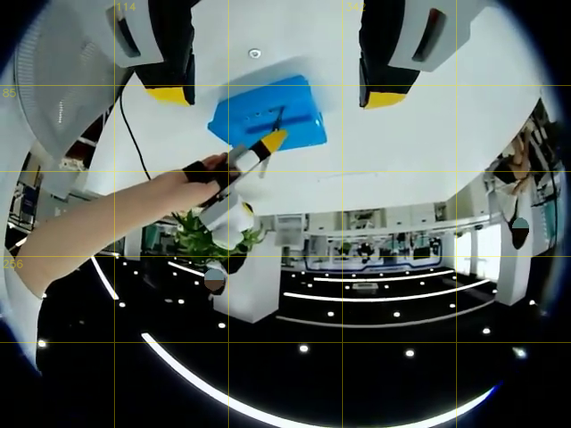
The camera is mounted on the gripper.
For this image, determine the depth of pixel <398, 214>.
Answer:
220.0 centimeters.
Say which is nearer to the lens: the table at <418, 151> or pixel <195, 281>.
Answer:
The table at <418, 151>.
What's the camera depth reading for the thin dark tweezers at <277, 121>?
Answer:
32.0 centimeters.
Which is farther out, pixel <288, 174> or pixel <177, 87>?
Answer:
Pixel <288, 174>.
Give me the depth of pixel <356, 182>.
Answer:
62.4 centimeters.
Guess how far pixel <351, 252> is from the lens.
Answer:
468.2 centimeters.
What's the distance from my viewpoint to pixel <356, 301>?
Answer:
412.5 centimeters.
